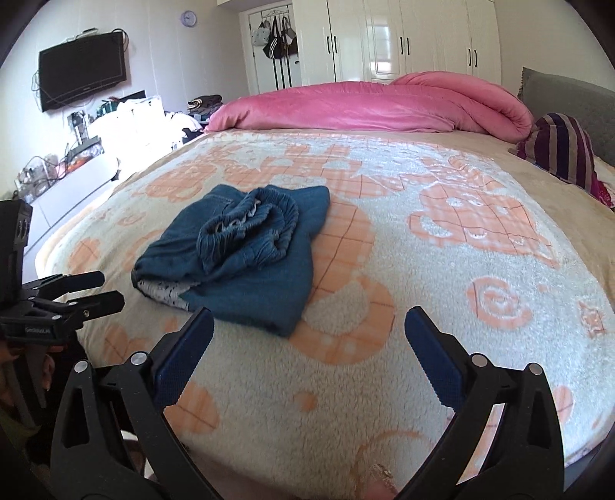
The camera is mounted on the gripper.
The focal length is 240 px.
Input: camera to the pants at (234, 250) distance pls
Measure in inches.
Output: ~8.5 in
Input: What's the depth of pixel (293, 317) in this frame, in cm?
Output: ~17.5 cm
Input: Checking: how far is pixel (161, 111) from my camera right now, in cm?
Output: ~133.7 cm
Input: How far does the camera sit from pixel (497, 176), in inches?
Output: ~15.3 in
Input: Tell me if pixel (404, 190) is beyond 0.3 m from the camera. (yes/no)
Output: Yes
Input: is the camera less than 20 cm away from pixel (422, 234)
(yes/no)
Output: No
